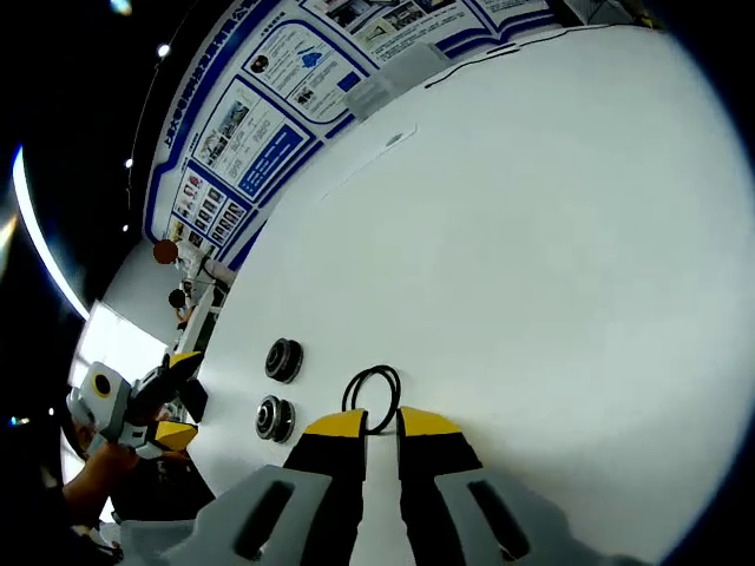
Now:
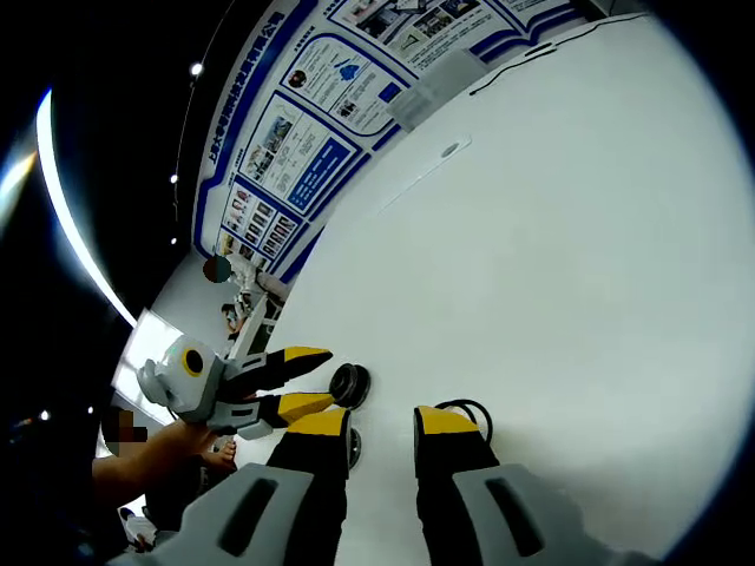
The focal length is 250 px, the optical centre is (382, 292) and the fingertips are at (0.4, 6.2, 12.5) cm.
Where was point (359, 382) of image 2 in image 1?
[292, 356]
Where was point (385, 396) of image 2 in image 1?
[318, 370]
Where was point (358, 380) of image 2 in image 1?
[291, 354]
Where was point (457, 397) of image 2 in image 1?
[377, 364]
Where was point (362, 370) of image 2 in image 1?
[296, 345]
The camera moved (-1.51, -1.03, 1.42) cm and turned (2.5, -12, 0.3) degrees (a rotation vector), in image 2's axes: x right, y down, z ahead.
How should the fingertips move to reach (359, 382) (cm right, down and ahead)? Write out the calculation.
In image 1: (292, 356)
Lens distortion: small
Corrected for the turn = (292, 356) rotated by (-2.5, 12, -0.3) degrees = (347, 365)
Disparity in y = 365 − 382 = -17 px
Pixels from centre = 365 − 292 = 73 px
Depth = (focal length × move down − pixels from centre × move ahead) ÷ disparity = (250 × (-1.03) − 73 × 1.42) ÷ (-17) = (-257.5 − 103.66) ÷ (-17) = -361.16 ÷ (-17) = 21.2 cm
Right of the camera ≈ -2.1 cm
Down from the camera ≈ 8.1 cm
Offset = (right, down, depth) − fingertips = (-2.1, 8.1, 21.2) − (0.4, 6.2, 12.5) = (-2.5, 1.9, 8.7) cm
Between the fingers? no
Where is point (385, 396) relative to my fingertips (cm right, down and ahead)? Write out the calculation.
In image 1: (318, 370)
Lens distortion: too large to triangulate
Depth by eye ≈ 18.9 cm
Right of the camera ≈ 0.2 cm
Down from the camera ≈ 8.4 cm
Offset = (right, down, depth) − fingertips = (0.2, 8.4, 18.9) − (0.4, 6.2, 12.5) = (-0.2, 2.2, 6.4) cm
Between the fingers? no
